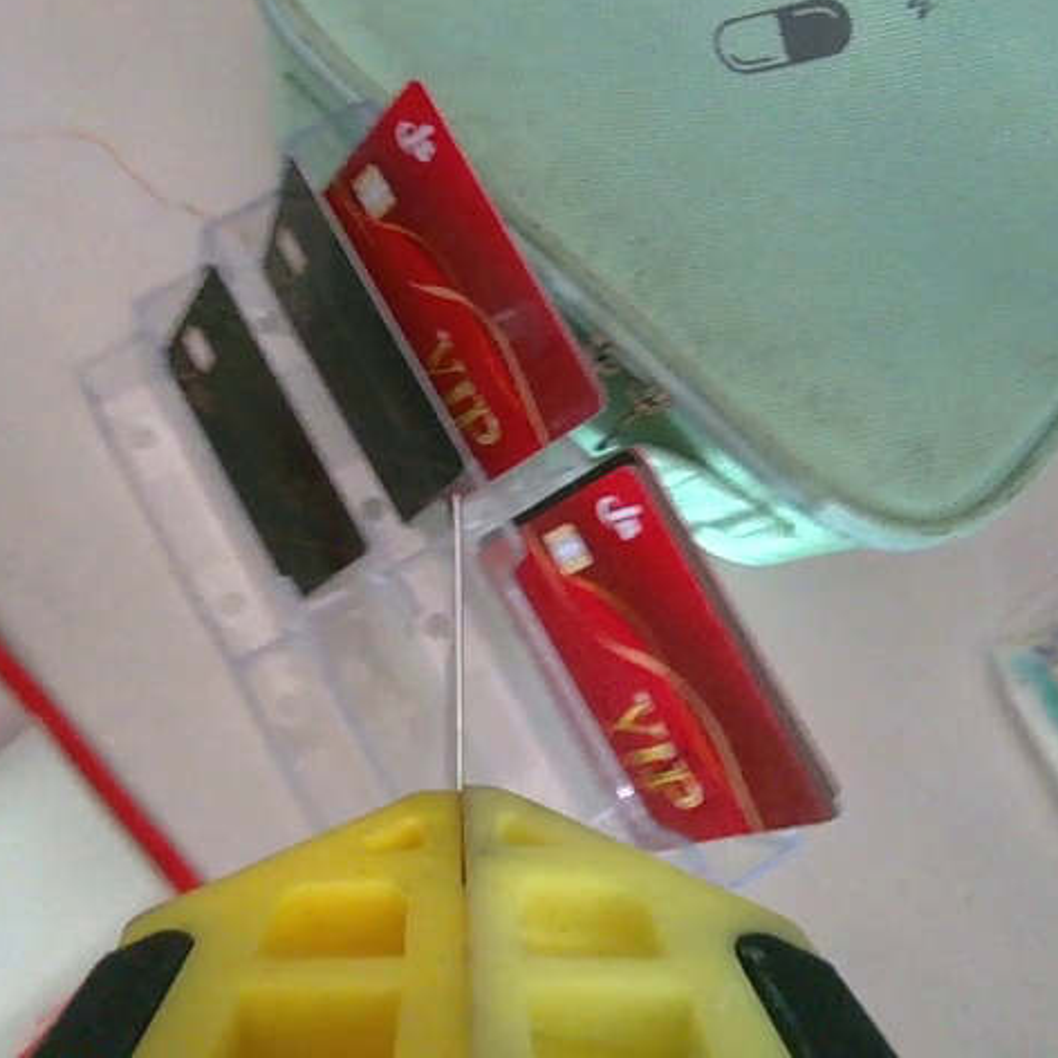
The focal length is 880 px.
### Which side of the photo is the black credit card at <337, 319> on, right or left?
left

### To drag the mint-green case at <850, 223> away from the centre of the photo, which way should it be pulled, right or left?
right

